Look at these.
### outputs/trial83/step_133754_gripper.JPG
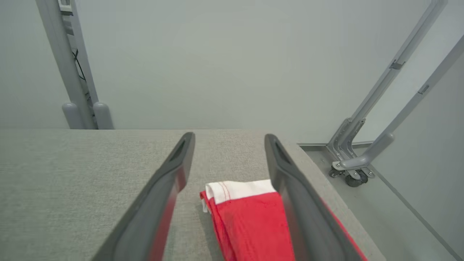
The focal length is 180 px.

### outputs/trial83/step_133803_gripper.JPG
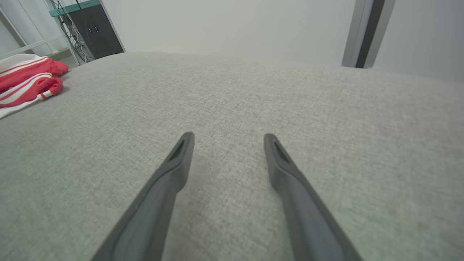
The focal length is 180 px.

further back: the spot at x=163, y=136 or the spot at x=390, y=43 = the spot at x=390, y=43
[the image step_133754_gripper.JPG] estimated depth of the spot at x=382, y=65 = 0.632 m
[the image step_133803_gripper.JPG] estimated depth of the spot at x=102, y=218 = 0.091 m
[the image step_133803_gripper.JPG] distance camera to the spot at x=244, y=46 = 0.565 m
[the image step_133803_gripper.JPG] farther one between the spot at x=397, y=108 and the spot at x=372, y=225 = the spot at x=397, y=108
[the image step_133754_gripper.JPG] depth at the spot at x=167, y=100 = 0.553 m
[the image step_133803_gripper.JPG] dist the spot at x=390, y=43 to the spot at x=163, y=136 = 0.520 m
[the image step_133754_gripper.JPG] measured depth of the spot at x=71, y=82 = 0.460 m
